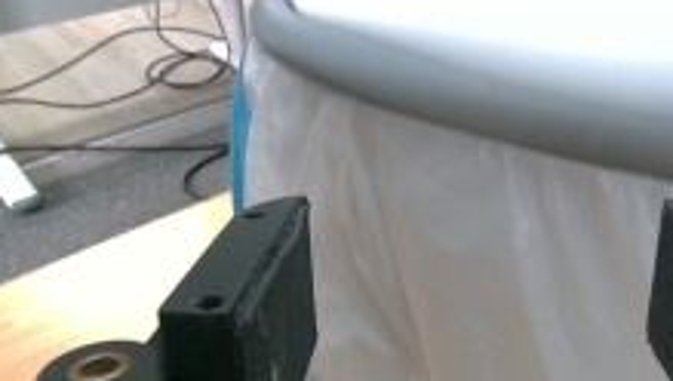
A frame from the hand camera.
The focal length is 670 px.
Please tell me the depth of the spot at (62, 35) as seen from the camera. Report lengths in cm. The depth is 248.7 centimeters.
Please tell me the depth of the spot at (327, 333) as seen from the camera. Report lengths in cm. The depth is 22.0 centimeters.
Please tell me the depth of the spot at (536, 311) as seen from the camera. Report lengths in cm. The depth is 17.3 centimeters.
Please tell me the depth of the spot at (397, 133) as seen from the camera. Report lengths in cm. The depth is 17.6 centimeters.
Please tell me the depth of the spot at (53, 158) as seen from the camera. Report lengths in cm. The depth is 185.1 centimeters.
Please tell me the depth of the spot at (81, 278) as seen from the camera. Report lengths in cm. The depth is 49.1 centimeters.
